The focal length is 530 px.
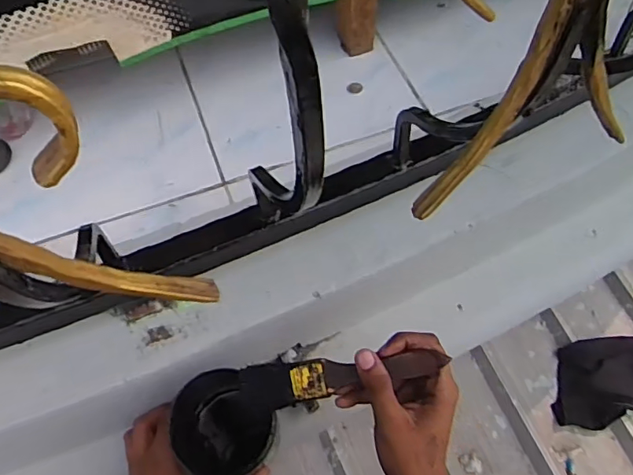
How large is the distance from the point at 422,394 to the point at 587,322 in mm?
1424

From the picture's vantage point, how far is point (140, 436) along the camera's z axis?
0.511 metres

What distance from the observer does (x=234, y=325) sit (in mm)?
487

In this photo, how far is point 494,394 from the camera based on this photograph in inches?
60.05

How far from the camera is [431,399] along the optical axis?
420 millimetres

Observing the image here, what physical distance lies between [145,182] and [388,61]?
1.303ft

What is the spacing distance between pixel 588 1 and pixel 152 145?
0.625 meters

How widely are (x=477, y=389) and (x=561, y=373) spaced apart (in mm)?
287

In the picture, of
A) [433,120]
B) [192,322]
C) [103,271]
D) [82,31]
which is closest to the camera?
[103,271]

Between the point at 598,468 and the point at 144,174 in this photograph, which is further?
the point at 598,468

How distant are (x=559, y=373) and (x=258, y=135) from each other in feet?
4.249

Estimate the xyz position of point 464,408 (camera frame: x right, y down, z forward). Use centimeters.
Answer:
(42.0, 48.6, 149.4)

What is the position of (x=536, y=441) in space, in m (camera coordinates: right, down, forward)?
(0.633, 0.587, 1.504)

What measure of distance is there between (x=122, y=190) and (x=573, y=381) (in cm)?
142.8

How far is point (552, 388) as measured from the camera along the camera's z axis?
1.569 meters

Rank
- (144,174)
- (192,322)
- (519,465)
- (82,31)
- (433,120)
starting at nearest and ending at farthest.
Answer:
(433,120) < (192,322) < (82,31) < (144,174) < (519,465)

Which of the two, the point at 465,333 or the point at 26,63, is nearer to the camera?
the point at 26,63

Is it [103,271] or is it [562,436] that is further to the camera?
[562,436]

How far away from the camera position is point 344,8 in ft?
2.501

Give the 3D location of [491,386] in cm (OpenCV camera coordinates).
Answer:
(51.3, 43.5, 153.3)

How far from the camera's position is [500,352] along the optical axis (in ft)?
5.110

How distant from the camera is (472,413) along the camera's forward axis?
1.498 metres

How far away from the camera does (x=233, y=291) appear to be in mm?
499
